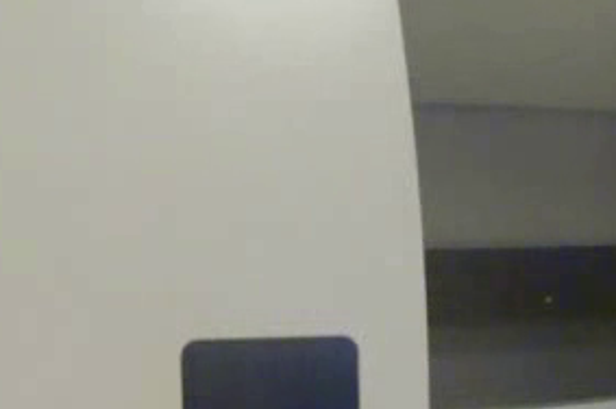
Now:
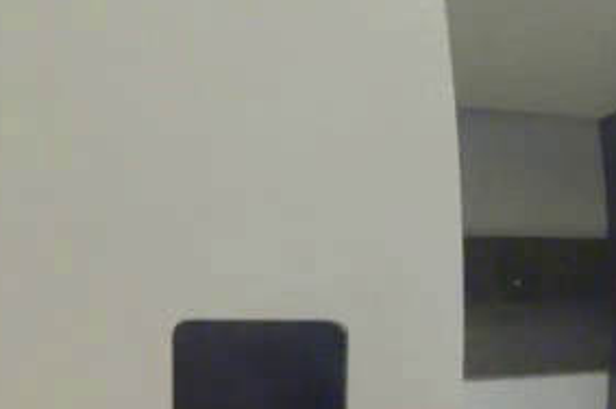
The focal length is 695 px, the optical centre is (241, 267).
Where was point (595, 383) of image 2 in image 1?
out of view
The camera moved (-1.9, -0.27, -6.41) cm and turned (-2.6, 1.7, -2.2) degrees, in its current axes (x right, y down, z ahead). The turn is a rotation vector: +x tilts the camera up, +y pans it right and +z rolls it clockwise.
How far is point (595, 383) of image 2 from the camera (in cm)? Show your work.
Match in image 1: out of view, so can't triangulate
Estimated depth ≈ 55.4 cm
